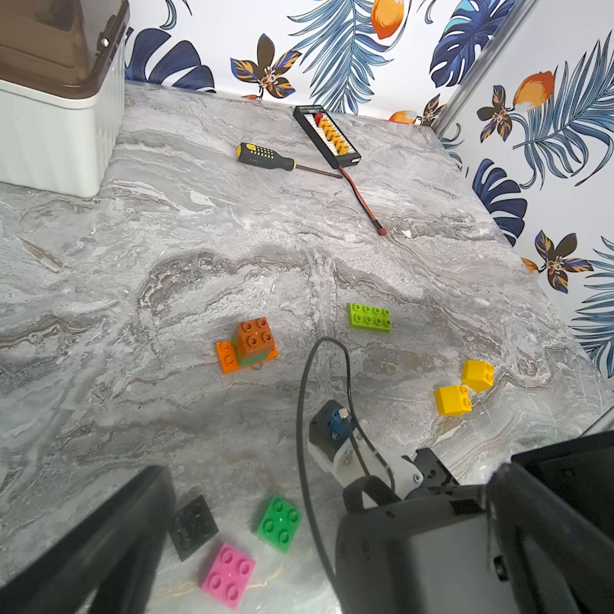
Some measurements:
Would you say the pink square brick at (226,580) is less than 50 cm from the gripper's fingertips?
yes
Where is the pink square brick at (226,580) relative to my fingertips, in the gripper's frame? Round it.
left: 9 cm; down: 23 cm; forward: 8 cm
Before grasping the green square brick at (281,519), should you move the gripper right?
no
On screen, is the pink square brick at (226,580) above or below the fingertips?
below
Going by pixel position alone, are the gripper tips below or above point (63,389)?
below
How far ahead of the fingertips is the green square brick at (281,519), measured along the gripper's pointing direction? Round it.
around 13 cm
